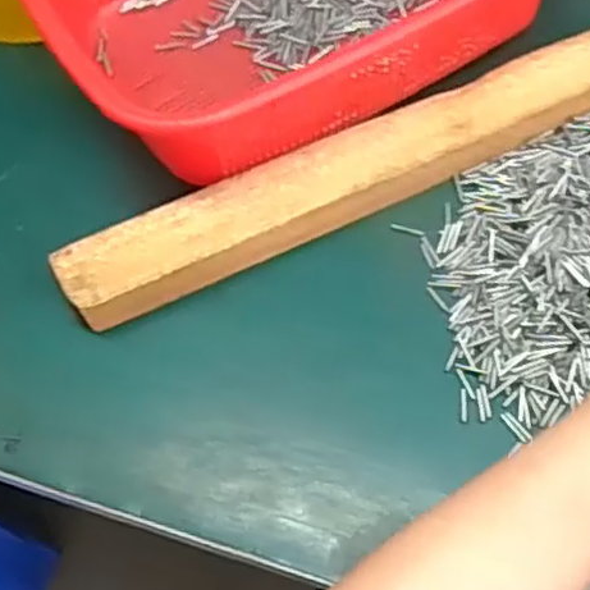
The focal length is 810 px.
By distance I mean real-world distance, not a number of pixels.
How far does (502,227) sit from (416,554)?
185mm

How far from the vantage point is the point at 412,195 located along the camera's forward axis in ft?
1.420

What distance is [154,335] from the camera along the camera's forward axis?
0.425 metres

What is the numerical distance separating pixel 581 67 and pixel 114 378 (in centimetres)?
29.8

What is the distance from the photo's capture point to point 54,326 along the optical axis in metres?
0.427

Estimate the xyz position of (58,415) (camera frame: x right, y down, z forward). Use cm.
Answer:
(-11.1, 5.9, 40.3)

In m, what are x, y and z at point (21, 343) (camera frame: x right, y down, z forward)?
(-0.134, 0.026, 0.424)

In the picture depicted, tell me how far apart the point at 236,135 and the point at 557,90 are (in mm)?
174

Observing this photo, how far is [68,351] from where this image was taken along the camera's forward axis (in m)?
0.420

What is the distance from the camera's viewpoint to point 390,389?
1.276 ft

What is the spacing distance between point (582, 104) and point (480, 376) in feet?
0.554

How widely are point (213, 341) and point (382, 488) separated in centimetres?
11.9

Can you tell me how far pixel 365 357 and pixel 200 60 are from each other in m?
0.210

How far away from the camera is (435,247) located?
1.367 ft

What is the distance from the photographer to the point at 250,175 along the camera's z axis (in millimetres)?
433

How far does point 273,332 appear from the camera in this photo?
422mm

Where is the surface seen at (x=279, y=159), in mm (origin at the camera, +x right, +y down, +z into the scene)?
(-6, -70, 436)

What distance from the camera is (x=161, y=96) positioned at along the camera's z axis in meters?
0.490
